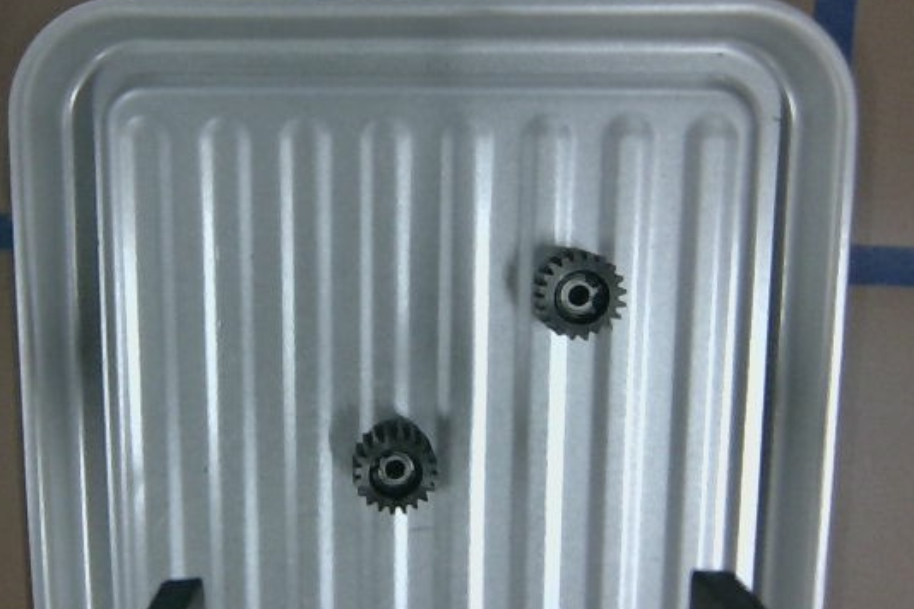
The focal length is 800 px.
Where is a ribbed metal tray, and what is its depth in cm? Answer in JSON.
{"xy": [72, 324], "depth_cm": 21.0}
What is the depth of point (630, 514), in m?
0.208
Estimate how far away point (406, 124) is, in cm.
19.9
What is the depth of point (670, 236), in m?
0.198
